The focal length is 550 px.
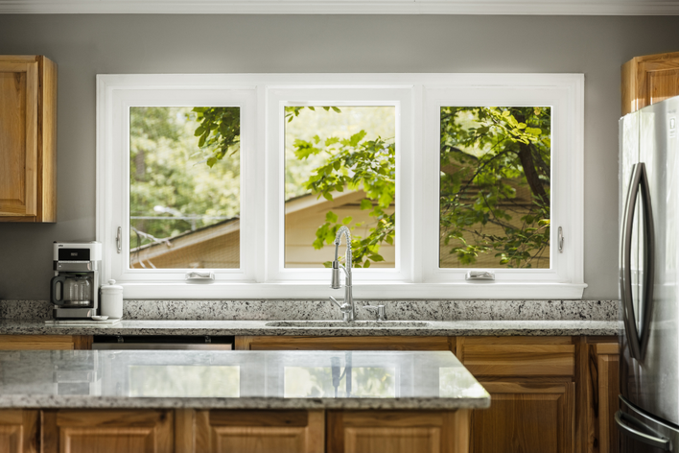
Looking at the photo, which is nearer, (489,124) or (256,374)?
(256,374)

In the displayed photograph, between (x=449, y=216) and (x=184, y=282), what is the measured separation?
1529 mm

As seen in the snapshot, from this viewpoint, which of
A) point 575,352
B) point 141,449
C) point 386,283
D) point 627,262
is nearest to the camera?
point 141,449

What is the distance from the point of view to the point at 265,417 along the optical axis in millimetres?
1373

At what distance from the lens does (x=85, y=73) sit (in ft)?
9.98

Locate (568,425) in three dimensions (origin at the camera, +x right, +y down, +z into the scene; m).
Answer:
(1.06, 0.92, 2.56)

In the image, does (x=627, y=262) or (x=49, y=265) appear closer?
(x=627, y=262)

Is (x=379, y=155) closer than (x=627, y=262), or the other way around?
(x=627, y=262)

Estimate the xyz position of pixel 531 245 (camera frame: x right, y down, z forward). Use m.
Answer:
(1.08, 0.11, 3.12)

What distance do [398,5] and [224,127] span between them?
1.16 m

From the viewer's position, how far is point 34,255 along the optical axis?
3041 mm

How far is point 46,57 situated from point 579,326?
311 centimetres

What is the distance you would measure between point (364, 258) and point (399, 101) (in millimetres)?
907

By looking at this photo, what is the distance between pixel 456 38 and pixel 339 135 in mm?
830

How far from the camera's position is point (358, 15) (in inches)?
119

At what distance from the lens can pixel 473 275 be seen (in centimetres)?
307

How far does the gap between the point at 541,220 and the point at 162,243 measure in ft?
7.04

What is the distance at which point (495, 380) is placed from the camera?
2566mm

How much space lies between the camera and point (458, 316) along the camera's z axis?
2.99m

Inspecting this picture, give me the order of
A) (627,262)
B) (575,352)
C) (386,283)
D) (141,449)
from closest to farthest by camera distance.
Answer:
(141,449) < (627,262) < (575,352) < (386,283)

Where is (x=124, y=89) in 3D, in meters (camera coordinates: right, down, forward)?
(-1.19, -0.76, 3.07)

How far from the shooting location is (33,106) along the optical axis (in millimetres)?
2807

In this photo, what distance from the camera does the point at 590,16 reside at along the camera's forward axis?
304 centimetres
